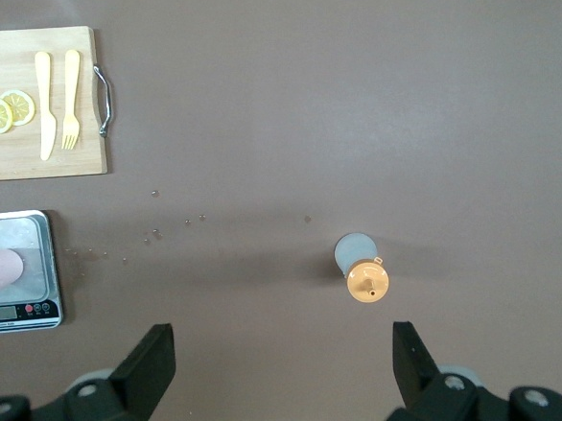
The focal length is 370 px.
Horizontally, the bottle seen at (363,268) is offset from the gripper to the right.
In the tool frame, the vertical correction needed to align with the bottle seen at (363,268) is 0.068 meters down.
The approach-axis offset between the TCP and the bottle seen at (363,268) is 0.289 meters.
